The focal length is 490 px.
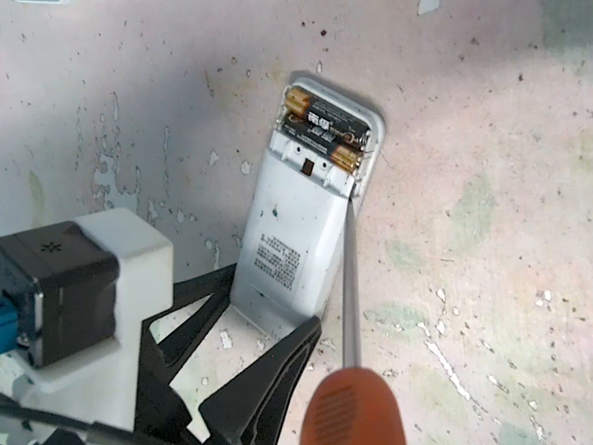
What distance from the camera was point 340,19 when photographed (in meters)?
0.224

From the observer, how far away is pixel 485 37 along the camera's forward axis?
0.189 metres

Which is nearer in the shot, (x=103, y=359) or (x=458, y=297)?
(x=103, y=359)

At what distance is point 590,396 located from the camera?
0.664 feet

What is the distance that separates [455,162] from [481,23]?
5.5 centimetres

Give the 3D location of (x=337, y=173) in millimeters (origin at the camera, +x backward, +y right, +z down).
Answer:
(-234, 21, -21)

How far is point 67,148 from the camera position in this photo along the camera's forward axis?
0.368 m

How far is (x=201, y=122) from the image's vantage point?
0.289 metres

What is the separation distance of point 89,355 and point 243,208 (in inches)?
5.23

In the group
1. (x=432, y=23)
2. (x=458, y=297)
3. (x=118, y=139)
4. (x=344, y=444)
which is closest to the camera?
(x=344, y=444)

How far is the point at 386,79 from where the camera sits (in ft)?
0.716

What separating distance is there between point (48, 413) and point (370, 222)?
147mm

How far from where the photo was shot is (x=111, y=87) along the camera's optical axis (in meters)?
0.326

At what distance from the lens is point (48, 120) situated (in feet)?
1.223

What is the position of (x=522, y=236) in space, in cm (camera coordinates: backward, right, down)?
(-20.1, 9.7, 0.6)

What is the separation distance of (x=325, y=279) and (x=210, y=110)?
110 mm

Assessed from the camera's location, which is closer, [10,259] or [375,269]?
[10,259]
